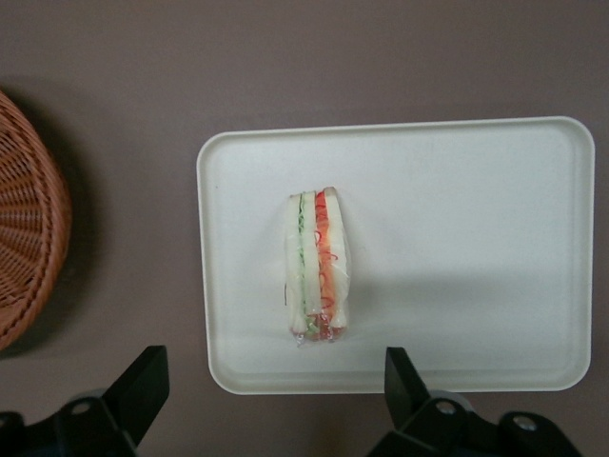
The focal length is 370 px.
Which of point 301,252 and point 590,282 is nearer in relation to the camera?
point 301,252

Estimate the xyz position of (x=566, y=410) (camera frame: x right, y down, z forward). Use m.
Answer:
(0.261, 0.178, 0.369)

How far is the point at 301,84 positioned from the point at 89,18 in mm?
224

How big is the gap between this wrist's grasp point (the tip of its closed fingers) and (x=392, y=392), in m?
0.052

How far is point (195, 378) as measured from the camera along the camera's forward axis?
0.391 m

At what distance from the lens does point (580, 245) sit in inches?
14.04

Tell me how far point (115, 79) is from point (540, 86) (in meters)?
0.417

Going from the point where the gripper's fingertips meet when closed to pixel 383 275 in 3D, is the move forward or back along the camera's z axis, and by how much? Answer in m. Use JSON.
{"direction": "forward", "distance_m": 0.207}

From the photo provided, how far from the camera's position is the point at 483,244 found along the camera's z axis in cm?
36.2

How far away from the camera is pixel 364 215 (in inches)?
14.44

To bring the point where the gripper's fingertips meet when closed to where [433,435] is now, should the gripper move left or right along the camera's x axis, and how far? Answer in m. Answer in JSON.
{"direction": "right", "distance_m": 0.044}

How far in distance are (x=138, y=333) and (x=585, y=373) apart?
457 mm

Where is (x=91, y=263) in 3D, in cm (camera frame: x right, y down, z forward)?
(-22.7, 3.1, 38.7)

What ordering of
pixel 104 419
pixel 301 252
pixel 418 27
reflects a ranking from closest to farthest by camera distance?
pixel 104 419 → pixel 301 252 → pixel 418 27

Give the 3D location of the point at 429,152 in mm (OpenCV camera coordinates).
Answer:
(119, -78, 358)

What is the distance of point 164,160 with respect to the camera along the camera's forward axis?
375mm

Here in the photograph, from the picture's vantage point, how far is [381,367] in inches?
14.82

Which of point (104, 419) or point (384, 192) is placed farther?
point (384, 192)

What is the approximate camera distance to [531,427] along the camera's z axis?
92 millimetres

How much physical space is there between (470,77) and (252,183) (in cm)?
23.4

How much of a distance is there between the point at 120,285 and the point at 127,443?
33.9 cm

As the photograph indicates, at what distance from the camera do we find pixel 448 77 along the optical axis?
0.353 metres

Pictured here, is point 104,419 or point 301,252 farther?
point 301,252

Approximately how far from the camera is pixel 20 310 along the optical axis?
1.105 ft

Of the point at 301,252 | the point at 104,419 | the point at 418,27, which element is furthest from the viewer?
the point at 418,27

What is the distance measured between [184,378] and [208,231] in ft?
0.526

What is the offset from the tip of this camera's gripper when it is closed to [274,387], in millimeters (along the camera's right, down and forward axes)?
(-21, 107, 218)
